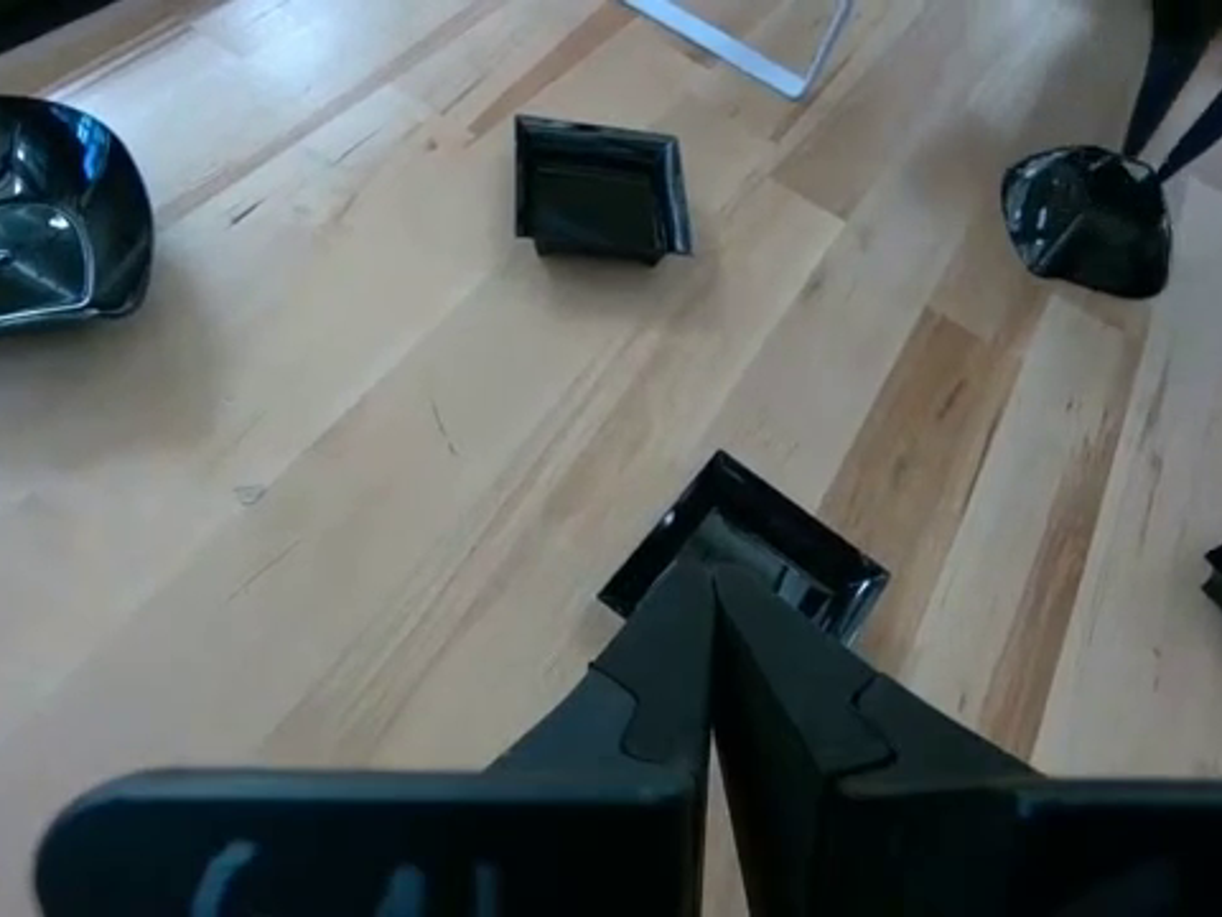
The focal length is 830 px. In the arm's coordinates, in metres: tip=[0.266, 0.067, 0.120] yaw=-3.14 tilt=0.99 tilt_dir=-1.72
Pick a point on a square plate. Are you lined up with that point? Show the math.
Square plate: pixel (780, 559)
Where the gripper would land if lowered straight down: (575, 817)
Error right in the image ≈ 0.055 m
Error up in the image ≈ 0.074 m
Image right, in the arm's axes = (cos(yaw), sin(yaw)) = (cos(-3.14), sin(-3.14)) = (-1.000, -0.002)
Image up, in the arm's axes = (-sin(yaw), cos(yaw)) = (0.002, -1.000)
Move = error right * image right + error up * image up = 0.055 * (-1.000, -0.002) + 0.074 * (0.002, -1.000) = (-0.055, -0.074) m
New position = tip + move = (0.266, 0.067) + (-0.055, -0.074) = (0.211, -0.007) m
Length of the move = sqrt((-0.055)^2 + (-0.074)^2) = 0.092 m
Lined up (within 0.02 m)? 0.092 >= 0.02, so no
